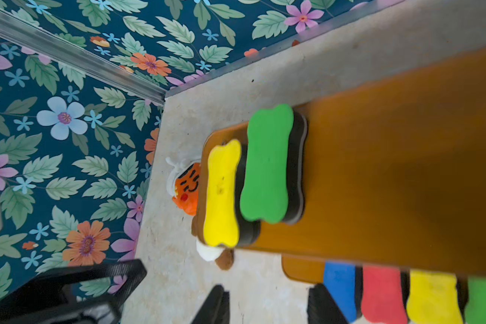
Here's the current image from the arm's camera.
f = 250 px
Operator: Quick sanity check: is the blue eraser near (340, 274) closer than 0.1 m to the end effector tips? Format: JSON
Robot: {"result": false}
